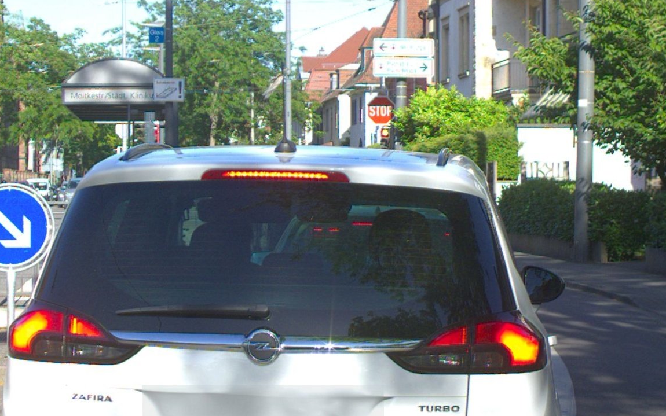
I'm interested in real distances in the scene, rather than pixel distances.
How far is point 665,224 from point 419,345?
29.0 meters

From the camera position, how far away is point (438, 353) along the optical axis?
19.1 feet

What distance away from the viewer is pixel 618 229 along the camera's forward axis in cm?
3449

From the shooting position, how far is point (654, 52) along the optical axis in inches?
1410

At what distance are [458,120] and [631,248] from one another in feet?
74.5

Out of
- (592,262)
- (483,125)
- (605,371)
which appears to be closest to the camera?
(605,371)

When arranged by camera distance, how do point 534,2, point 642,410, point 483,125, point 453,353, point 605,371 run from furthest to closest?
point 534,2, point 483,125, point 605,371, point 642,410, point 453,353

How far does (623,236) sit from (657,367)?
17640 millimetres

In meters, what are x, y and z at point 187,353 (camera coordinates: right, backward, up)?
(-0.43, -5.86, -0.43)

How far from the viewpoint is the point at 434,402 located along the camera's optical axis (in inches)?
229

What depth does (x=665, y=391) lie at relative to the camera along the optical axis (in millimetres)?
14963

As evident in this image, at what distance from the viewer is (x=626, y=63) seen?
3498 cm

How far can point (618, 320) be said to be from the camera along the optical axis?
22.0 meters

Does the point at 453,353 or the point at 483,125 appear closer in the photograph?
the point at 453,353

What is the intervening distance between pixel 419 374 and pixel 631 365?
446 inches

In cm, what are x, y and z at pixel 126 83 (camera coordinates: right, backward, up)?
(-327, -3131, 196)

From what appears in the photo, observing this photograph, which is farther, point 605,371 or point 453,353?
point 605,371

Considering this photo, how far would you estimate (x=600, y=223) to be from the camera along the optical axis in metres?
34.8

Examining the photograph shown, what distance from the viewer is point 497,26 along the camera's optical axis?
67091mm

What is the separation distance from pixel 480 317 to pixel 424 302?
0.17 meters

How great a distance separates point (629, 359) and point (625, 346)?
128 cm

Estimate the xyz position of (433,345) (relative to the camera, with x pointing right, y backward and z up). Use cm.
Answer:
(30, -584, -40)

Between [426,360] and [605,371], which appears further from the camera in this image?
[605,371]
